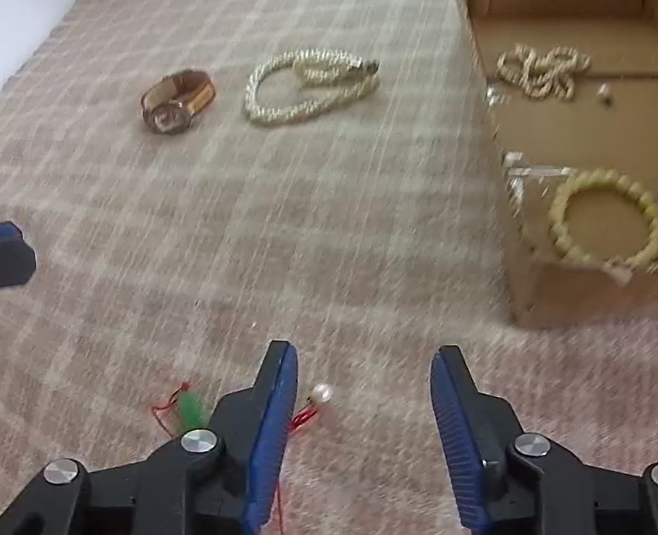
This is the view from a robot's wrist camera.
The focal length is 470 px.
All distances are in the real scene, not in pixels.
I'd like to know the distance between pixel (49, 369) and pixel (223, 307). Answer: 12.9 cm.
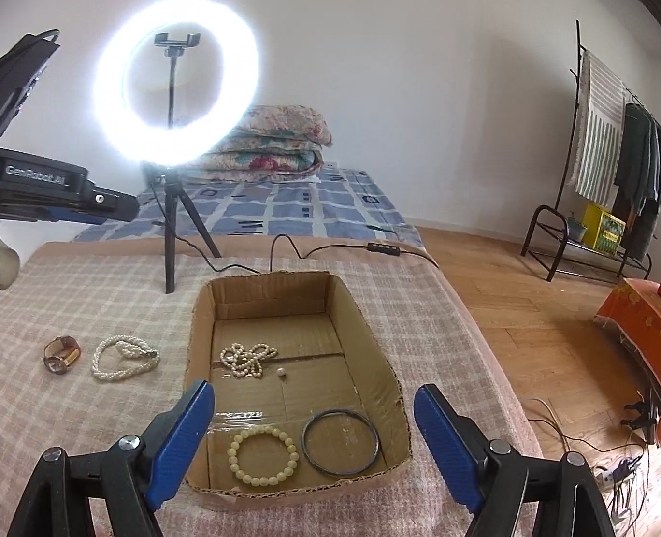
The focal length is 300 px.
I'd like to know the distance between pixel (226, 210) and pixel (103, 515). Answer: 80.7 cm.
